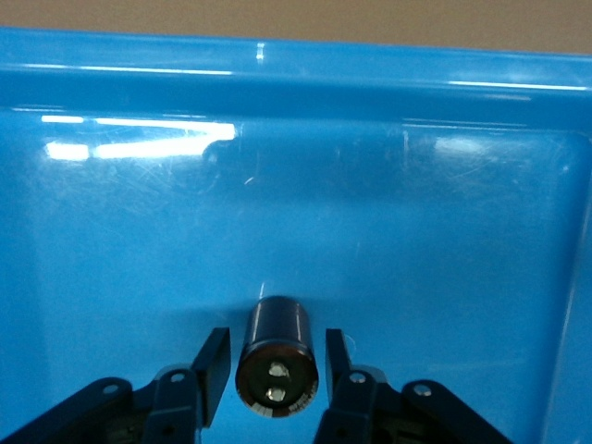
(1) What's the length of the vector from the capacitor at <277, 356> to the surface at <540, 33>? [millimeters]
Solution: About 171 millimeters
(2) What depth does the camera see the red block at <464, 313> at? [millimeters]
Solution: Not visible
